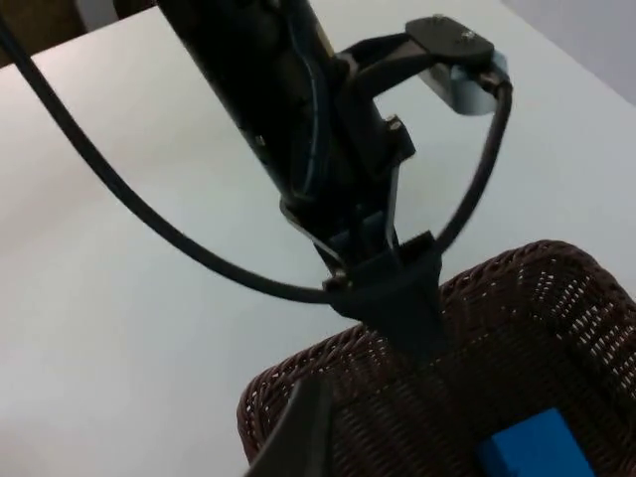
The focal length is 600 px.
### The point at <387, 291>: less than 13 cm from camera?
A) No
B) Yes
A) No

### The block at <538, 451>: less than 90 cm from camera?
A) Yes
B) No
A) Yes

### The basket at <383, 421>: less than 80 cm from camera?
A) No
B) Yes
B) Yes

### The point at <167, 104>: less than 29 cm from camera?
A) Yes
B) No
B) No

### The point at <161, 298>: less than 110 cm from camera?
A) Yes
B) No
A) Yes

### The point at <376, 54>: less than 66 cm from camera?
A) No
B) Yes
B) Yes

